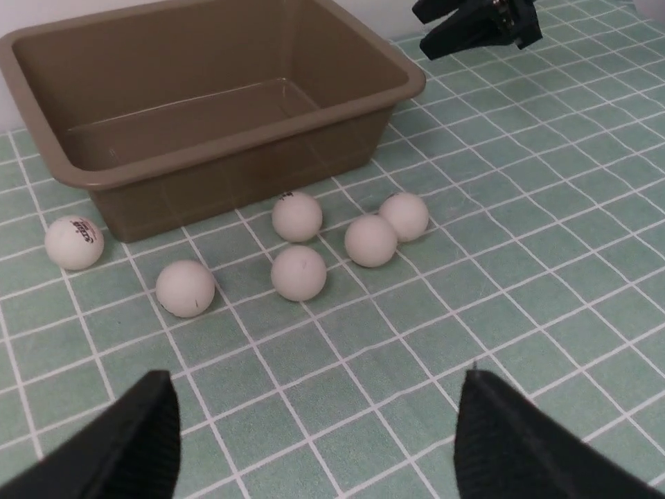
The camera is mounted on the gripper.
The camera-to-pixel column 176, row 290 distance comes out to 16.2 inches.
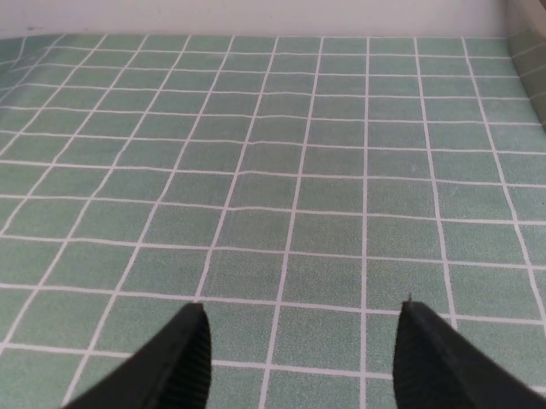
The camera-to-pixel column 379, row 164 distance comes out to 14.8 inches.
